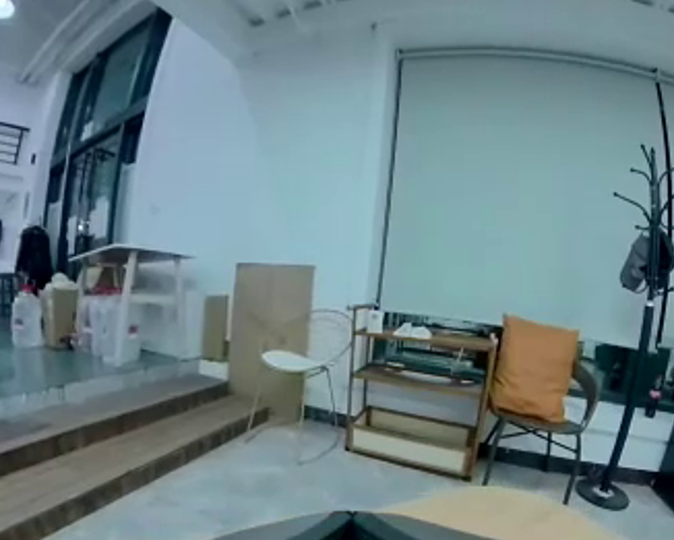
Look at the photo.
### Tell me how far into the scene point (356, 133) sits, measured from the camera.
[a] 2.0 metres
[b] 1.3 metres
[a]

### Between point (613, 162) and point (464, 203), what's the distance?
[a] 1.0 metres
[b] 0.2 metres
[c] 0.6 metres
[d] 0.3 metres
[a]

### What distance is there between point (156, 253) and point (356, 133)?
[a] 2.2 metres
[b] 1.5 metres
[b]

### Tell me the distance between the camera and point (276, 83).
[a] 4.6 metres
[b] 2.3 metres
[b]

### Taking 3 metres as the threshold, is point (613, 162) beyond it from the camera?
[a] No
[b] Yes
[a]

### At what distance from the camera does point (464, 203) appear?
[a] 3.5 metres
[b] 1.0 metres
[c] 0.6 metres
[d] 1.9 metres
[d]

